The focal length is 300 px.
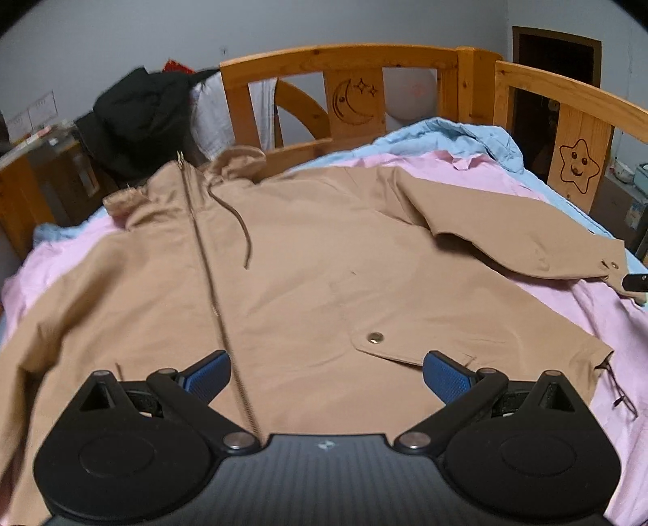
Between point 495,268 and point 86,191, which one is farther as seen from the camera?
point 86,191

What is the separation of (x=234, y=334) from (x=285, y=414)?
0.092m

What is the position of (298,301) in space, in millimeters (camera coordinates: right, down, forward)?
(-29, 25, 285)

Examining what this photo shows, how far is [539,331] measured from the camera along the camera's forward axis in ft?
0.733

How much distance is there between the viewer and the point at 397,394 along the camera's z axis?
0.207 m

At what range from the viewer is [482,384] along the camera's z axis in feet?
0.267

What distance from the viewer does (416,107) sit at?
1892mm

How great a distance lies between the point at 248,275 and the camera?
0.313 metres

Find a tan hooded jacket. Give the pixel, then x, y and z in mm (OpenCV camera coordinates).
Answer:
[308,259], at (-22, -17, 327)

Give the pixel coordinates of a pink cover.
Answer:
[608,308]

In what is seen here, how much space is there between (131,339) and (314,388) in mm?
188

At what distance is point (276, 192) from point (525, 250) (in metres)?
0.345

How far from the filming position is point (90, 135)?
2.060 feet

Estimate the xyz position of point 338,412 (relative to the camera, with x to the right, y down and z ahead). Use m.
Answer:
(0.007, 0.099, 0.201)

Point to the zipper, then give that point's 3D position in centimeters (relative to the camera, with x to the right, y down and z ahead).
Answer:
[211,283], at (-12.7, 0.9, 30.8)

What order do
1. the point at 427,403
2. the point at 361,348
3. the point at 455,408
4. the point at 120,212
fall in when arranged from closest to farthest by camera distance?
the point at 455,408 < the point at 427,403 < the point at 361,348 < the point at 120,212

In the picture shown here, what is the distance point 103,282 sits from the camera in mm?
295

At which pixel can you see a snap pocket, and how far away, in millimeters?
(377, 338), 246 millimeters

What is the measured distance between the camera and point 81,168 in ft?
2.136

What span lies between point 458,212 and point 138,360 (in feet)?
1.252

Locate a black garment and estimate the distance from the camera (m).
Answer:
(138,117), 0.609 m
